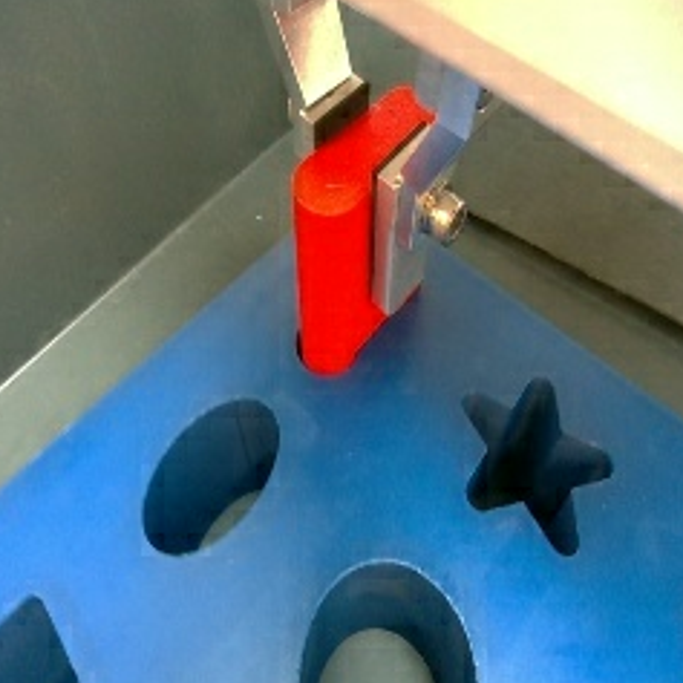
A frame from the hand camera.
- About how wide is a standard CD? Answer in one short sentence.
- A standard CD is about 12 centimetres across.
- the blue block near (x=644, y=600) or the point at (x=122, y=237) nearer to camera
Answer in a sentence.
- That would be the blue block near (x=644, y=600).
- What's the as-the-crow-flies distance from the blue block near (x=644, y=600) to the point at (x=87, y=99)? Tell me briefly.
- roughly 10.6 inches
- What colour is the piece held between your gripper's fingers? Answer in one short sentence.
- The piece I'm holding is red.
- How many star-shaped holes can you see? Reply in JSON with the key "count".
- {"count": 1}
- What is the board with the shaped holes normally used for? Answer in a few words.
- Sorting and fitting shapes
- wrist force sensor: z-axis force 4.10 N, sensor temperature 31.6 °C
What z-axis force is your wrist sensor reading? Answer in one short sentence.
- My wrist sensor reads a z-axis force of 4.10 N.
